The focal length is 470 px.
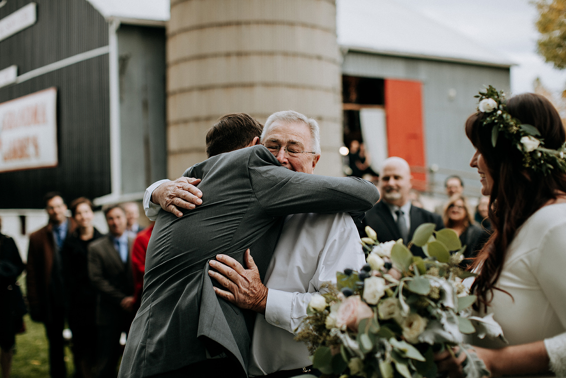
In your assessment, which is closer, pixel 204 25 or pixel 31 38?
pixel 204 25

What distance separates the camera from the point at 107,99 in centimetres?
1310

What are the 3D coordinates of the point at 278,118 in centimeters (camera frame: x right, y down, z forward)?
(-3, -39, 258)

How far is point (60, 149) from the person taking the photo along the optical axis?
48.0ft

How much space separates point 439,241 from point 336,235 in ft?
2.02

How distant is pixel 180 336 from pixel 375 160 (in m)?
14.8

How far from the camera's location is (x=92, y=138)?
532 inches

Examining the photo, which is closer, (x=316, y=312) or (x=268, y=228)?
(x=316, y=312)

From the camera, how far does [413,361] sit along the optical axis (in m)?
1.51

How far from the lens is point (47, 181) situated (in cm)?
1503

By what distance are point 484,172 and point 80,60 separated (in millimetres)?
14238

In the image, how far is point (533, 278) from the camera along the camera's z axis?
1.69 metres

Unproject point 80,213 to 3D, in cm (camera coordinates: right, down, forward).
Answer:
(-256, 31, 588)

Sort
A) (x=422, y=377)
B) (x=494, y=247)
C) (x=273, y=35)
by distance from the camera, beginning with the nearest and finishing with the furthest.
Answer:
(x=422, y=377) → (x=494, y=247) → (x=273, y=35)

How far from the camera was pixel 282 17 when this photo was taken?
36.1ft

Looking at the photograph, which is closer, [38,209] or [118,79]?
[118,79]

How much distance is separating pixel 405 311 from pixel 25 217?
55.3 ft

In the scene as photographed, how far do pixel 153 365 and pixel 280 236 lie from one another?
2.66 ft

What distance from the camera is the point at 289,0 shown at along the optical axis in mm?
11070

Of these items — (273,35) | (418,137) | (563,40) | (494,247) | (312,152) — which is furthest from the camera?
(418,137)

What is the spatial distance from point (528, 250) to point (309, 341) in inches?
33.9

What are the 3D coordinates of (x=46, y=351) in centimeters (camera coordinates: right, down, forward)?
(-377, 258, 743)

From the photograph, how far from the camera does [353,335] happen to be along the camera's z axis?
5.10 feet
